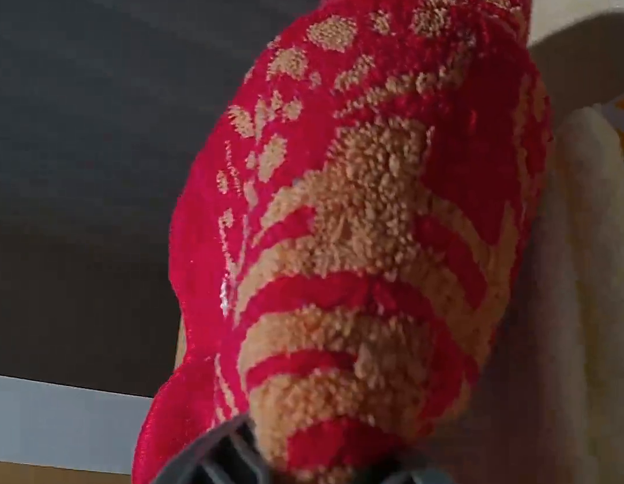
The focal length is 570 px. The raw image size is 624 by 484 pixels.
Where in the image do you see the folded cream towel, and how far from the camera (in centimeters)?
(615, 329), 14.4 centimeters

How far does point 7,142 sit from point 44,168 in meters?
0.138

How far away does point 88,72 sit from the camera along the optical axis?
1.185 metres

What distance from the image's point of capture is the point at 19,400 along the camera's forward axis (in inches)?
52.12

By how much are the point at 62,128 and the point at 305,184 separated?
1.436 m

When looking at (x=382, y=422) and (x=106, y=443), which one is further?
(x=106, y=443)

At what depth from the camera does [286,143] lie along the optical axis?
0.126 m

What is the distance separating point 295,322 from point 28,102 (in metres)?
1.403

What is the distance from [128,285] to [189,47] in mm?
1258

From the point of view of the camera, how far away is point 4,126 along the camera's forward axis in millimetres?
1377

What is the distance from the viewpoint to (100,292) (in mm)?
2085

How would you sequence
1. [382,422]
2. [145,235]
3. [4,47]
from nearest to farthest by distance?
1. [382,422]
2. [4,47]
3. [145,235]

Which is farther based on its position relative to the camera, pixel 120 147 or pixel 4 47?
pixel 120 147

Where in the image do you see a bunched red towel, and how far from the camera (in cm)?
(375,208), 10.9 cm

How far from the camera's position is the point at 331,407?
0.314ft

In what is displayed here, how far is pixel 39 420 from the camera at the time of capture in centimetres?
133.6

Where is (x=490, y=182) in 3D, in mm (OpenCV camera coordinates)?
(37, -13, 115)

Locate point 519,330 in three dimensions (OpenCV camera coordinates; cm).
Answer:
(5.6, 2.4, 14.9)

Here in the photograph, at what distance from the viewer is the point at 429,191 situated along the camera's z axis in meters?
0.110
